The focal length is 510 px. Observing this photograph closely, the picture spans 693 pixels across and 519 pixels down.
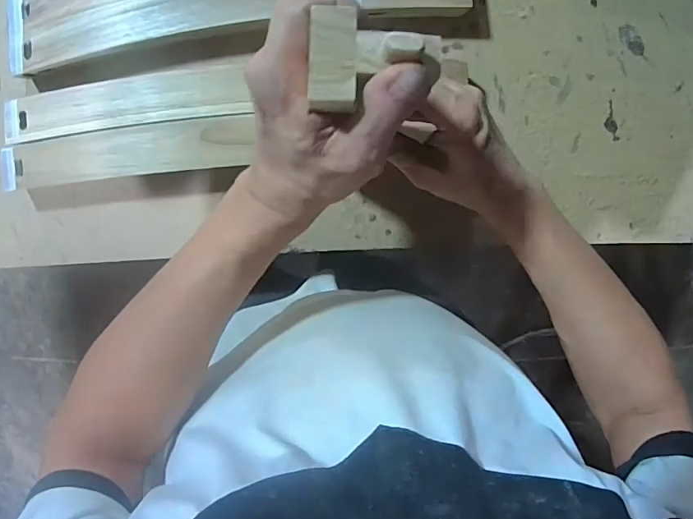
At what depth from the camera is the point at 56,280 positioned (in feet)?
4.228

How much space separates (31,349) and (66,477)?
54.42 inches

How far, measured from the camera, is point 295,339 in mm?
350

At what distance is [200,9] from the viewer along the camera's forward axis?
16.08 inches

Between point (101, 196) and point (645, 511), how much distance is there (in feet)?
1.779

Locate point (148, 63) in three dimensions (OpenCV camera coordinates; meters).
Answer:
(-0.192, -0.193, 0.440)

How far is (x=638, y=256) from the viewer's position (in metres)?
1.268

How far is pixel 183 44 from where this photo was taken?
439 mm

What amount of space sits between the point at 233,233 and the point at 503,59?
33.9 centimetres

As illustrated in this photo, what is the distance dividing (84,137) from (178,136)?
0.095 m

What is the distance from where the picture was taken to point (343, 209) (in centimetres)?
48.7

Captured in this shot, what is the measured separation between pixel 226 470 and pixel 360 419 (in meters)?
0.079

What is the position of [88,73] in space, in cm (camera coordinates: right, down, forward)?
(-25.5, -18.8, 43.3)

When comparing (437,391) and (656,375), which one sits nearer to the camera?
(437,391)

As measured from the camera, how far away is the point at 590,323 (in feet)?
1.164

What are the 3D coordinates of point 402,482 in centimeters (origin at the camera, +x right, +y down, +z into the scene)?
(2.7, 10.8, 22.9)

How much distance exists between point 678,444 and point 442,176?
0.869ft

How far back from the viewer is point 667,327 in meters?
1.413

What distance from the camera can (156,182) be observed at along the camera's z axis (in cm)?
47.5
